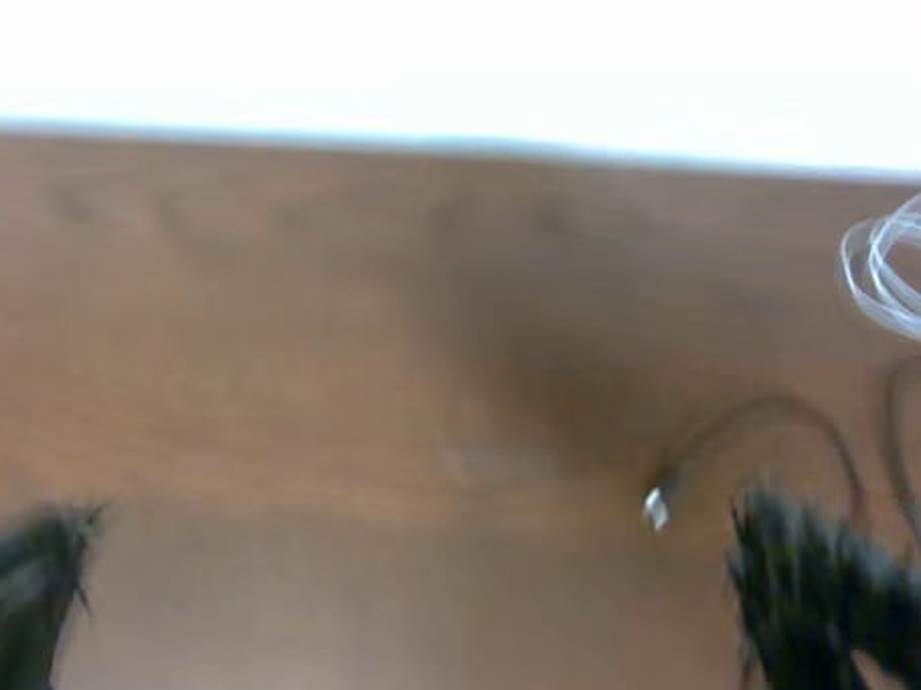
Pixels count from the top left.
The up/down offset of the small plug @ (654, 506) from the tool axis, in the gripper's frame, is 0.23m down.
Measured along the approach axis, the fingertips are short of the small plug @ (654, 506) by 0.29m.
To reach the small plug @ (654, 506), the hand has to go right.
